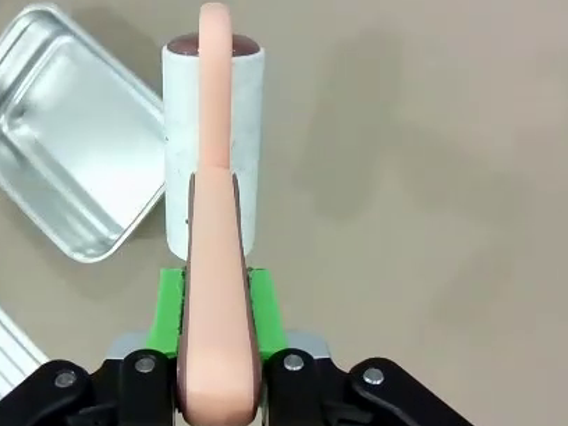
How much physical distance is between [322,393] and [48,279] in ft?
1.198

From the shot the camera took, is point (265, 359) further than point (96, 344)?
No

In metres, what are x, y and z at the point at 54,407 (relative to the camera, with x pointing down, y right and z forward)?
(0.039, -0.044, 0.088)

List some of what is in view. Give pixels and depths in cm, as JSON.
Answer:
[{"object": "pan", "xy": [17, 132], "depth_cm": 39.2}, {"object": "roll", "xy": [245, 142], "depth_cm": 20.3}]

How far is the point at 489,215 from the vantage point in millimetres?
372

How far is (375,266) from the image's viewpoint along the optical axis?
1.248ft

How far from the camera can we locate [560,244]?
369 millimetres

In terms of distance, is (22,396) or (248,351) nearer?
(22,396)

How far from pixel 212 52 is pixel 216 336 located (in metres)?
0.099

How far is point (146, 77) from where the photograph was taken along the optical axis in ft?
1.262

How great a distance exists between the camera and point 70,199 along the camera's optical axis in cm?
38.9

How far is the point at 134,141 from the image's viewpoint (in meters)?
0.387

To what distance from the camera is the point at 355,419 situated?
0.104 metres

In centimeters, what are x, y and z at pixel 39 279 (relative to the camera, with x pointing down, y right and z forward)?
(6.1, -21.1, 40.3)

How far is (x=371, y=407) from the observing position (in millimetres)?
101

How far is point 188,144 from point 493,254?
0.909 feet

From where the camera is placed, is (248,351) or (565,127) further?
(565,127)

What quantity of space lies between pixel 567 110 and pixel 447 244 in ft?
0.489
